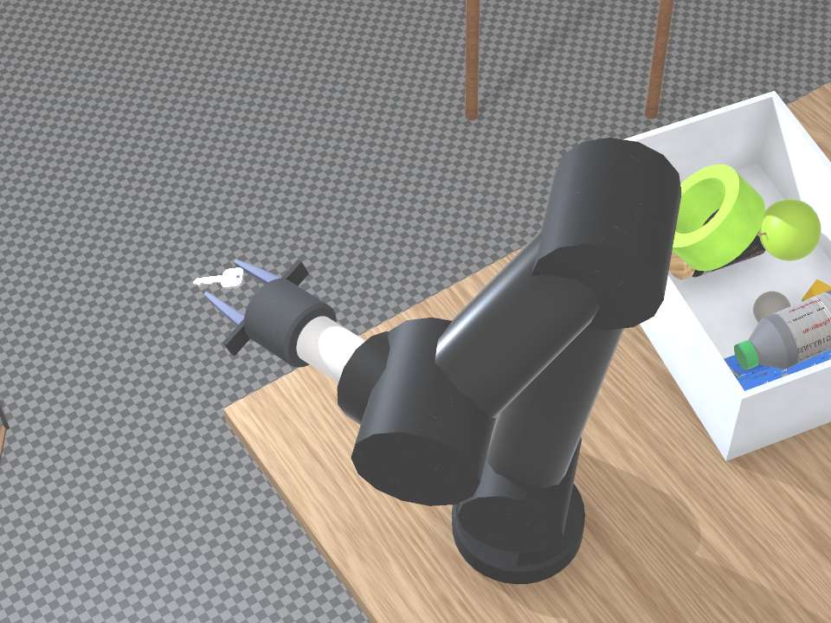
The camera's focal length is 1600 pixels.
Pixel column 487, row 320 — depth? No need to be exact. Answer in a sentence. In camera coordinates, pixel column 487, row 320 has a depth of 4 feet.
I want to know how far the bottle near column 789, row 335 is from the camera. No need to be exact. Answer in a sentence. The image puts the bottle near column 789, row 335 at a depth of 6 feet.
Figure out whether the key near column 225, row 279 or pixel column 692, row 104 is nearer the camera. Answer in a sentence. Looking at pixel column 692, row 104 and the key near column 225, row 279, what sits nearer the lens is the key near column 225, row 279.
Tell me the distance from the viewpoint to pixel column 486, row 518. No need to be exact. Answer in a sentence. Pixel column 486, row 518 appears at a camera distance of 5 feet.
